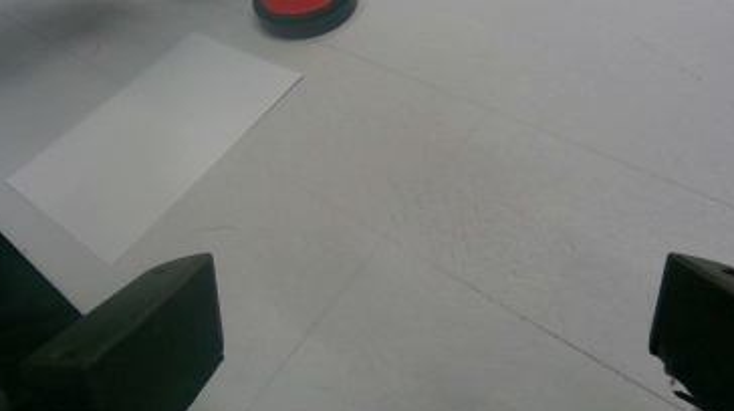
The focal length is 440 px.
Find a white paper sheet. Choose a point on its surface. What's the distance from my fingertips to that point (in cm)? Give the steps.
Where the fingertips would meet: at (429, 266), depth ≈ 11.2 cm
White paper sheet: at (117, 170), depth ≈ 24.3 cm
Ahead = object depth - fingertip depth = 24.3 - 11.2 = 13.1 cm
Right of the fingertips ≈ -16.3 cm
Down from the fingertips ≈ -4.6 cm
Straight-line distance = sqrt(ahead^2 + right^2 + down^2) = sqrt(13.1^2 + (-16.3)^2 + (-4.6)^2) = 21.4 cm
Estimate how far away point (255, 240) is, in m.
0.21
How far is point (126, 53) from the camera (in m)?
0.30
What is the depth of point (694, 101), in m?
0.21
